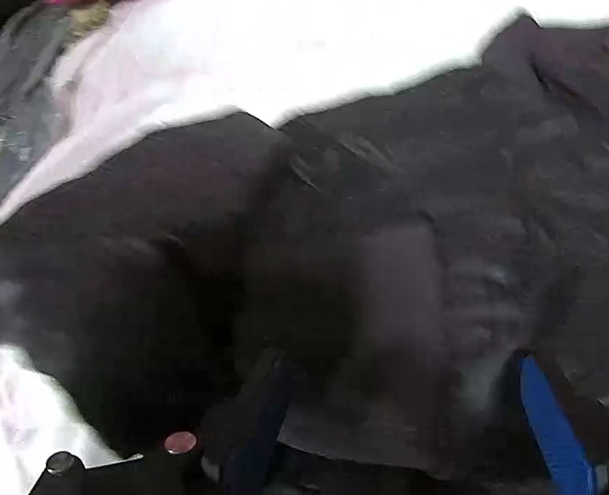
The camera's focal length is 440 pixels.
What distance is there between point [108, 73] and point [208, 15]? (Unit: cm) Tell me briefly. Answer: ~14.9 centimetres
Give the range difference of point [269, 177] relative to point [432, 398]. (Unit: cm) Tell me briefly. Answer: 8.1 centimetres more distance.
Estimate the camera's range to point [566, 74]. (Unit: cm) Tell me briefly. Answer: Roughly 23.8 centimetres.
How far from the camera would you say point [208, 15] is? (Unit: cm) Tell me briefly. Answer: Depth: 43.0 centimetres.
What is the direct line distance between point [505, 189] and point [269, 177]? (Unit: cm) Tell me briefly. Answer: roughly 12.3 centimetres
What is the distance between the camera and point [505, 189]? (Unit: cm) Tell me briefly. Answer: Point [505, 189] sits about 20.0 centimetres away.
